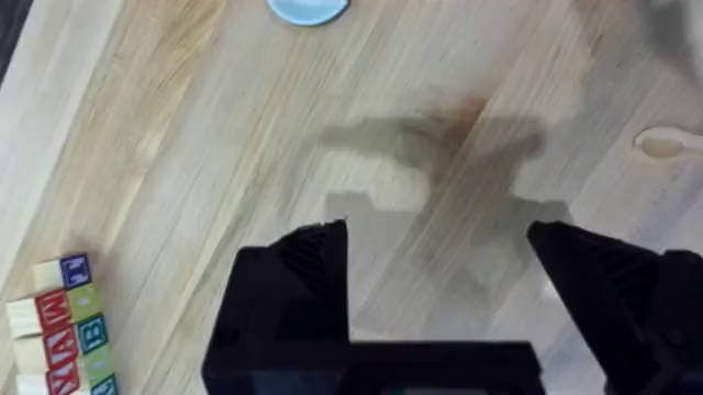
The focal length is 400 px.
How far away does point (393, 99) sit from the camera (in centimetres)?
31.8

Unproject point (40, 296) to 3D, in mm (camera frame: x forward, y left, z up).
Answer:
(338, 261, -81)

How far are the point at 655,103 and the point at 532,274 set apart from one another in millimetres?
149

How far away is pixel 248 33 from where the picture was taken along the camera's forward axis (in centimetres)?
33.7

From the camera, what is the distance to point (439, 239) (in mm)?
320

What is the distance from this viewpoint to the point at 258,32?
33.5 centimetres

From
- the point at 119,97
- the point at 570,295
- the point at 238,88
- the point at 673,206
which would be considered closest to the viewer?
the point at 570,295

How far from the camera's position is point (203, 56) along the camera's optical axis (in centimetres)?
34.7

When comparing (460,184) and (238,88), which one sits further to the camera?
(238,88)

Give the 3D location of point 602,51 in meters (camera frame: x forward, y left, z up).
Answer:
(0.285, -0.181, 0.108)

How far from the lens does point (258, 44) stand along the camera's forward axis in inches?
13.22

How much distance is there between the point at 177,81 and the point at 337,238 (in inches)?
10.24

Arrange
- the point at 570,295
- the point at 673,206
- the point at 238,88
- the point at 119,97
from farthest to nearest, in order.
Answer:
the point at 119,97
the point at 238,88
the point at 673,206
the point at 570,295

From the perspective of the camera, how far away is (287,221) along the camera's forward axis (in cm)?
34.5

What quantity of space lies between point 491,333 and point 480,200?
0.11 meters

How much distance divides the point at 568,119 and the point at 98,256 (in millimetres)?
429

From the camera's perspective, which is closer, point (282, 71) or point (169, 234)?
point (282, 71)

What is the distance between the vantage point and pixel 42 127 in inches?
15.19

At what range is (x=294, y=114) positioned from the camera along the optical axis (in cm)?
33.5

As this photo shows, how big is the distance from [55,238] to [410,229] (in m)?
0.35

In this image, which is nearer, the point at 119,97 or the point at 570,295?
the point at 570,295

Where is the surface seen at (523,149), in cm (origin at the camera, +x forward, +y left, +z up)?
(30.2, -13.2, 3.9)

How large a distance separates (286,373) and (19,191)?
42.7cm
